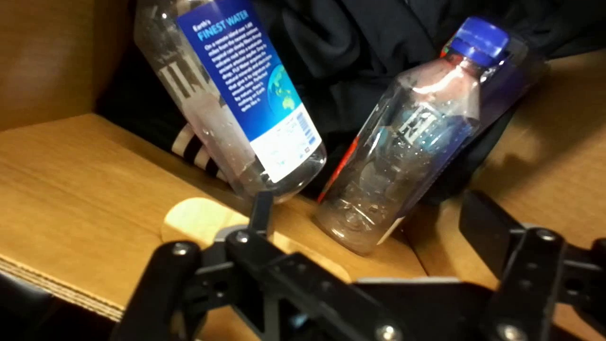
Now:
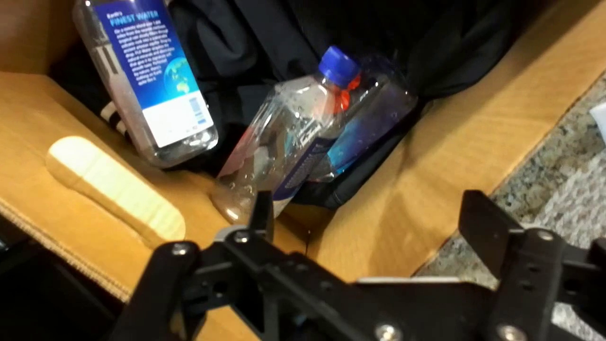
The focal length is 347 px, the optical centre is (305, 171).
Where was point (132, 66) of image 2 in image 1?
[232, 89]
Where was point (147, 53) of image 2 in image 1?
[246, 69]
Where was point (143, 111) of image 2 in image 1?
[250, 143]
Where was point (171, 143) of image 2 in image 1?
[286, 176]
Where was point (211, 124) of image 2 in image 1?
[320, 141]
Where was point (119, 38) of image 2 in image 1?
[212, 55]
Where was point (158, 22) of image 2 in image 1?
[250, 25]
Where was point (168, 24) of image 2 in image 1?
[259, 25]
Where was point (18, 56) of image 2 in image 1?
[63, 98]
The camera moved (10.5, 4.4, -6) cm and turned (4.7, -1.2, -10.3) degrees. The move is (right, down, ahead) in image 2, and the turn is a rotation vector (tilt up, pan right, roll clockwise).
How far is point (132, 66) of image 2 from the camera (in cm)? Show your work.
In image 1: (232, 89)
Lens distortion: small
With the camera's turn undone = (232, 89) rotated by (-4.7, 1.2, 10.3) degrees = (254, 108)
Parallax in x = 254 - 132 = 122 px
Pixels from centre = 254 - 305 = -51 px
Depth = (focal length × move right - pixels from centre × move ahead) / parallax = (347 × 10.5 - (-51) × (-6)) / 122 = (3643.5 - 306) / 122 = 3337.5 / 122 = 27.4 cm
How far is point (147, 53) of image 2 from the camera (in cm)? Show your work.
In image 1: (246, 69)
Lens distortion: small
With the camera's turn undone = (246, 69) rotated by (-4.7, 1.2, 10.3) degrees = (271, 91)
Parallax in x = 271 - 147 = 124 px
Pixels from centre = 271 - 305 = -34 px
Depth = (focal length × move right - pixels from centre × move ahead) / parallax = (347 × 10.5 - (-34) × (-6)) / 124 = (3643.5 - 204) / 124 = 3439.5 / 124 = 27.7 cm
